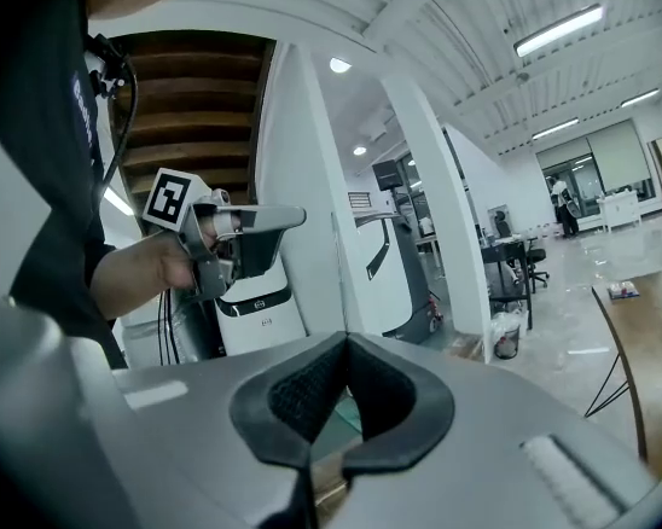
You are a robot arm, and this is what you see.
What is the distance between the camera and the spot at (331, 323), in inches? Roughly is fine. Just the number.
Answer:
43
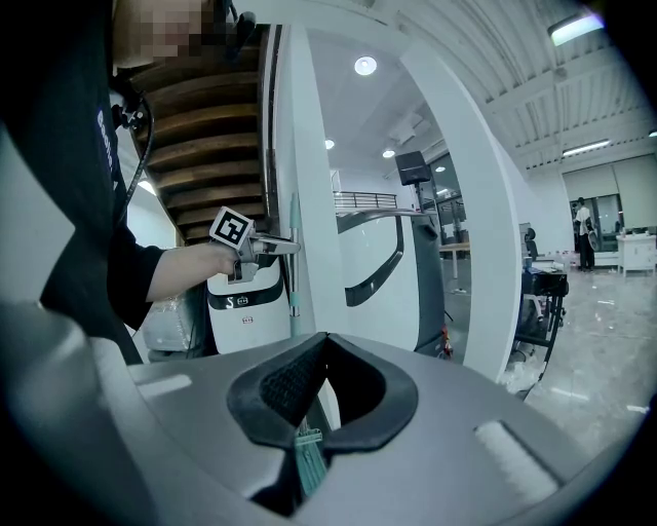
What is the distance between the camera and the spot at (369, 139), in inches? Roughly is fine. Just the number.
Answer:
194
